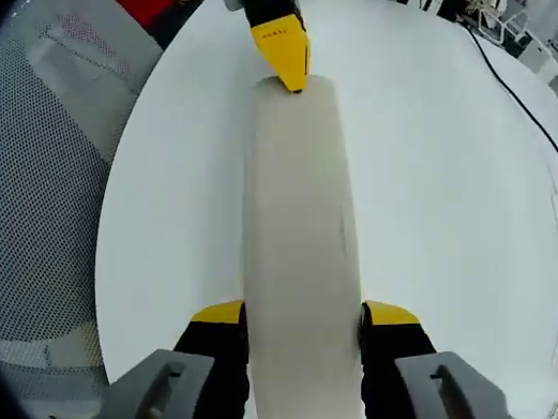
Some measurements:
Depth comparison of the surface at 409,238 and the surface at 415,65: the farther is the surface at 415,65.
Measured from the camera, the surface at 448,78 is 200 mm away.
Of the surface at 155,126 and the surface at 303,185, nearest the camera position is the surface at 303,185.
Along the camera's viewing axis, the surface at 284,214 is 109 mm out.
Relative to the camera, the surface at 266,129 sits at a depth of 122 mm.
